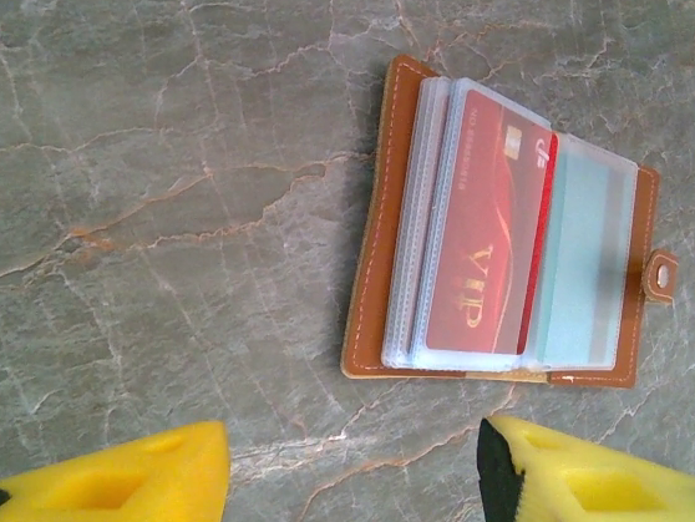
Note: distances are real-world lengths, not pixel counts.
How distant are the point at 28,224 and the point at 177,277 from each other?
0.122 feet

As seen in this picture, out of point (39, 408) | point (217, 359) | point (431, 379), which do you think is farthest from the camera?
point (431, 379)

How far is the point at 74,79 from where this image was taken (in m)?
0.12

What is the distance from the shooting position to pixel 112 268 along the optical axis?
12.5cm

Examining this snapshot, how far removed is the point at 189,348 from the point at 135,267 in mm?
27

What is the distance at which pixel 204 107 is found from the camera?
5.32 inches

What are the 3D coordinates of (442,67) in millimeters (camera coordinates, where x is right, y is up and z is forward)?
(34, 70, 177)

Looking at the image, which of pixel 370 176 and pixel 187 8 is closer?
pixel 187 8

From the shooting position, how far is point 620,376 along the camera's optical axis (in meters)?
0.22

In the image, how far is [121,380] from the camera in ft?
0.42

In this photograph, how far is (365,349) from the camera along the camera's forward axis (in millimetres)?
156

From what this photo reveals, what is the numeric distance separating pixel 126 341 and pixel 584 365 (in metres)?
0.18

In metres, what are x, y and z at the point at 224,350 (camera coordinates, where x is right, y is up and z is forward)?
(-0.035, -0.026, 0.142)

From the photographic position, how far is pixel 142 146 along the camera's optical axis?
12.8 centimetres

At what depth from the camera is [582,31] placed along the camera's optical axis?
215 millimetres

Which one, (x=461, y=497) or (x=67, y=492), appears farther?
(x=461, y=497)

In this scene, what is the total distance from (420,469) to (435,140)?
0.388 ft

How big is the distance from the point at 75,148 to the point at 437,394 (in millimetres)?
142

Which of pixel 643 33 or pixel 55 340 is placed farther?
pixel 643 33

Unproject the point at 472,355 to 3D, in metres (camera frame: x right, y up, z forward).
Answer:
(0.043, -0.033, 0.169)

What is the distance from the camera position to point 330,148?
155 millimetres

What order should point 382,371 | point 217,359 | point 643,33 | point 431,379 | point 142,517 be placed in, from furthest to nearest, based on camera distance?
point 643,33, point 431,379, point 382,371, point 217,359, point 142,517
